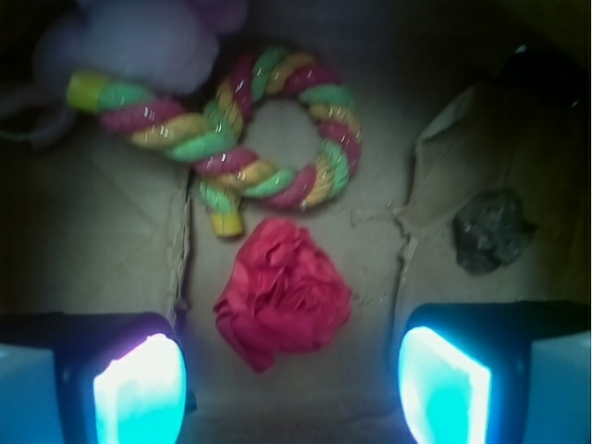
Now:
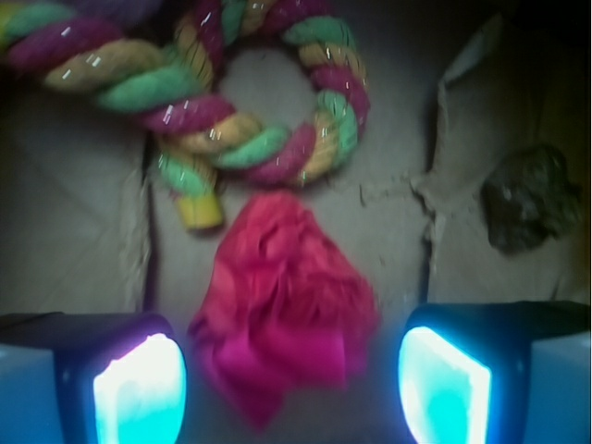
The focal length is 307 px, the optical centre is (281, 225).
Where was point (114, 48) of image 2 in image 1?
[178, 123]
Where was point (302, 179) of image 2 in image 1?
[302, 207]
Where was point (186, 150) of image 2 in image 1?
[220, 184]
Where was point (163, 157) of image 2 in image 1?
[202, 184]
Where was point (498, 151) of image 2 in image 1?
[469, 190]
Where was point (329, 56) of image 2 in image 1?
[331, 115]
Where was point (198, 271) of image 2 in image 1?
[222, 266]
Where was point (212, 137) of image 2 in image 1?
[239, 178]
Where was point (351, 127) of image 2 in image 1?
[344, 170]
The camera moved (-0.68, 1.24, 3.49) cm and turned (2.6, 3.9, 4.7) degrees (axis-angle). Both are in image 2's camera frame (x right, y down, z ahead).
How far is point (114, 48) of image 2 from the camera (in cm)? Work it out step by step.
Match in image 1: (178, 123)
Lens distortion: too large to triangulate
Depth by eye ≈ 6.3 cm
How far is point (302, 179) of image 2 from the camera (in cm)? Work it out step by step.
Match in image 1: (302, 207)
Lens distortion: small
Corrected for the turn = (302, 207) rotated by (-2.6, -3.9, -4.7) degrees = (280, 220)
Parallax in y = 220 − 179 = 41 px
Pixels from centre = 220 − 225 = -5 px
Depth = (focal length × move down − pixels from centre × move ahead) / parallax = (307 × 1.24 − (-5) × 3.49) / 41 = (380.68 − (-17.45)) / 41 = 398.13 / 41 = 9.7 cm
